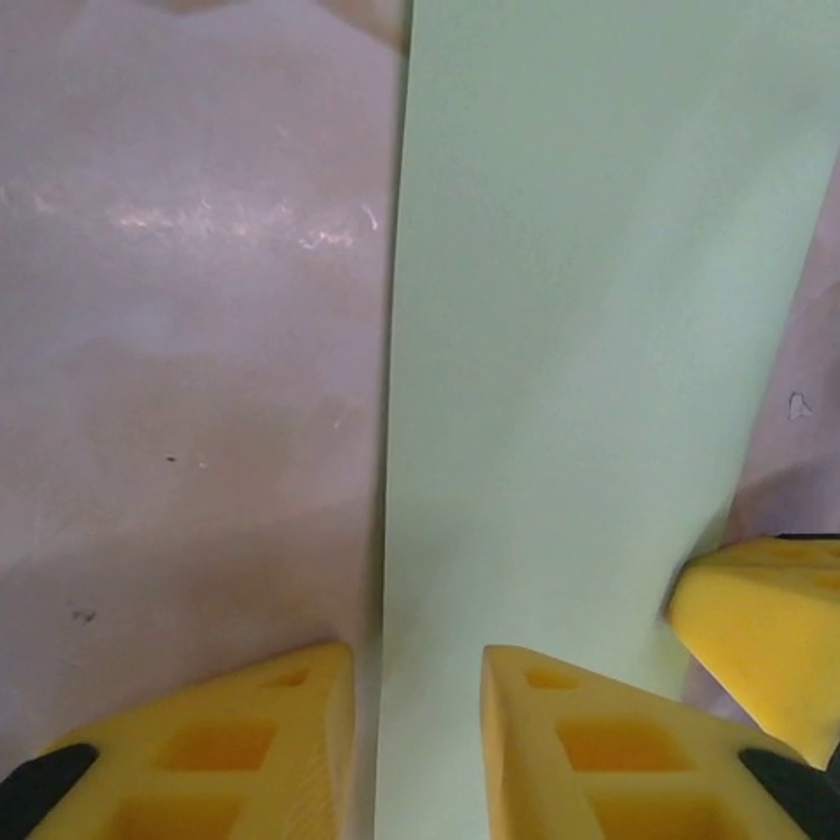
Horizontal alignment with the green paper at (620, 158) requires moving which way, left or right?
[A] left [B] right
B
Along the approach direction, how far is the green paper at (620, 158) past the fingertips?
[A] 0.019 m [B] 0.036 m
B
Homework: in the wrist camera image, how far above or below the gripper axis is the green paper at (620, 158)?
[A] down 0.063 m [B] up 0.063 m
B
